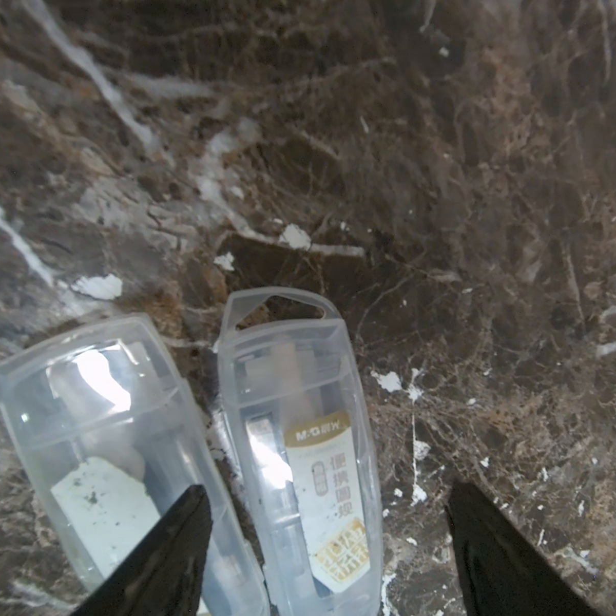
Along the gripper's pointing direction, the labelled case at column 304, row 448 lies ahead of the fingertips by 1.8 centimeters.
